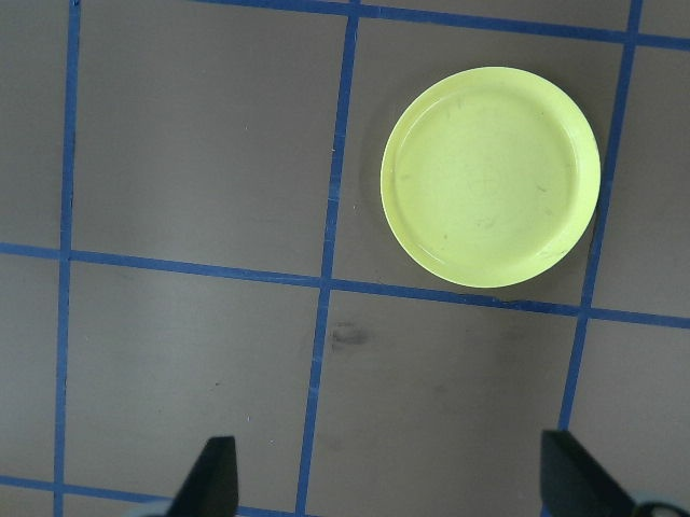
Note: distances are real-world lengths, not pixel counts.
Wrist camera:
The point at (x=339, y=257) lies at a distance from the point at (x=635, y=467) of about three hundred forty-eight millimetres.
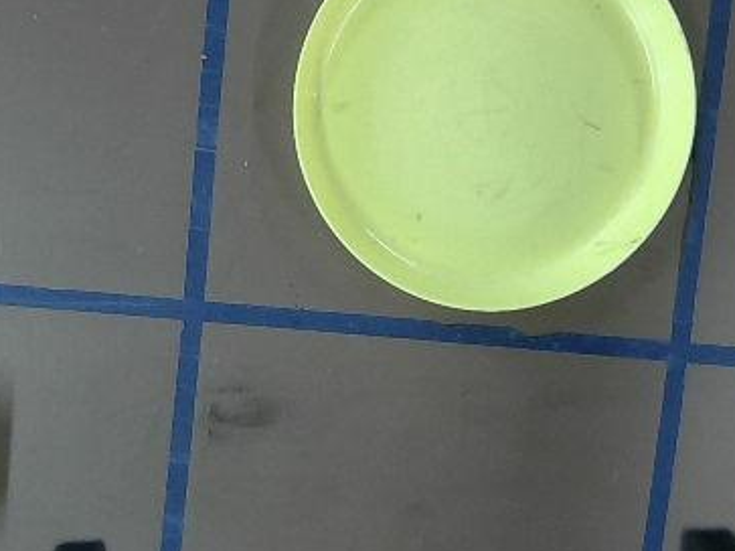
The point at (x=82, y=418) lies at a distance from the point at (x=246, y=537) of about ninety-nine millimetres.
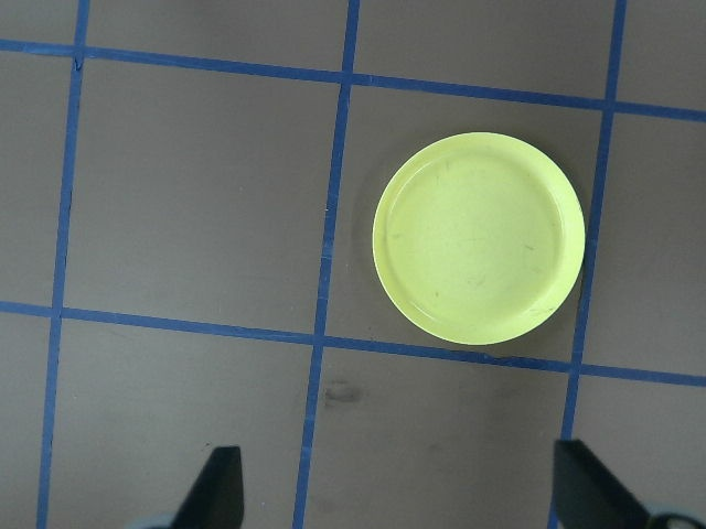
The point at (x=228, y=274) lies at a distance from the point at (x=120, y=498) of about two hundred thirty-nine millimetres.
